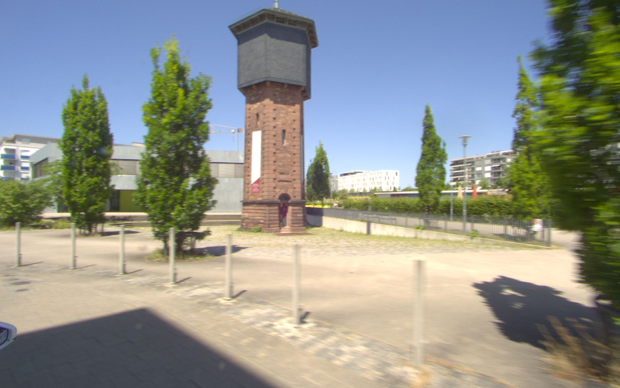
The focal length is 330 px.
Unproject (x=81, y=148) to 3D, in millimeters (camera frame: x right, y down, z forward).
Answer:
(-9851, -1868, 14120)

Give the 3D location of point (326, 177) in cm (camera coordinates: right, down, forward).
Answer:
(192, -184, 3881)

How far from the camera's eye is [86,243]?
11569 mm

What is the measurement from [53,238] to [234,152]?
34055 mm

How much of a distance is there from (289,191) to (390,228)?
1019cm

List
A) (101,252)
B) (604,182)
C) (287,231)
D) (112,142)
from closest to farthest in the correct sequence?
1. (604,182)
2. (101,252)
3. (112,142)
4. (287,231)

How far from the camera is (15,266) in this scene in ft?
24.2

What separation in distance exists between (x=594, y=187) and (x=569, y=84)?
36.6 inches

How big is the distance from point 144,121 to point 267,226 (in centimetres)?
1922

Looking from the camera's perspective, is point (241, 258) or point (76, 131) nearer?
point (241, 258)

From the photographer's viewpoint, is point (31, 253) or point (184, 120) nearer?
point (184, 120)

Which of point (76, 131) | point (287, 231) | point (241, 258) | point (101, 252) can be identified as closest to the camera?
point (241, 258)

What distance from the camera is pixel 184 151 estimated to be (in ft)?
27.3

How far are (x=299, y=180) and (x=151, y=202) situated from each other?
2070 cm

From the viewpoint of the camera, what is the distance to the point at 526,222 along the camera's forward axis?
1267 centimetres

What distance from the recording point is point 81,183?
13896 mm

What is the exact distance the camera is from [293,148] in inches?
1125

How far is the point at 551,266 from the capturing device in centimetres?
843

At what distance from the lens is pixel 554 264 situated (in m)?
8.66

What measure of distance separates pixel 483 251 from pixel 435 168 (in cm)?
968

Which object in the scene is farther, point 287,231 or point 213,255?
point 287,231

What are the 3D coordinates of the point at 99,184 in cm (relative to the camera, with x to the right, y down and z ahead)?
(-931, -40, 1442)

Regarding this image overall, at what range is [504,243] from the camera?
12791 millimetres
